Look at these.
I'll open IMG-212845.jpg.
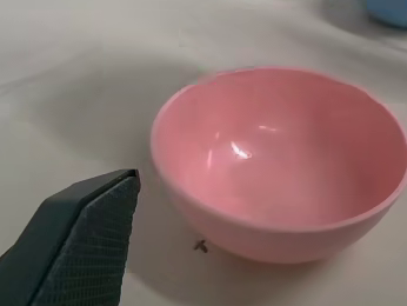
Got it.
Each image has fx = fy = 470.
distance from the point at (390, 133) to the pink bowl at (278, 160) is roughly 3 inches
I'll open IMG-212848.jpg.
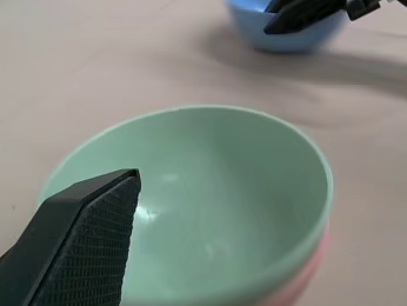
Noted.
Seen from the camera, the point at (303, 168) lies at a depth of 10 inches.
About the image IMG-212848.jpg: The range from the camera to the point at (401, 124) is 14 inches.
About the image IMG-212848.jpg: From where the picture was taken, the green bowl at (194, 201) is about 11 inches away.
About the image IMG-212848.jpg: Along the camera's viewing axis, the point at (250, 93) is 16 inches out.
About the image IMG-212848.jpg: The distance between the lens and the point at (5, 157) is 15 inches.
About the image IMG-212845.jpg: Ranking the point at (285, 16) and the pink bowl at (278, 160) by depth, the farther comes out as the point at (285, 16).
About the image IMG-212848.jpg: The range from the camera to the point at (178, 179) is 11 inches.
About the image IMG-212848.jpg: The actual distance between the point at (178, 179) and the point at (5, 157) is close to 7 inches.
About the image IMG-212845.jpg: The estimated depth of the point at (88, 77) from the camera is 16 inches.
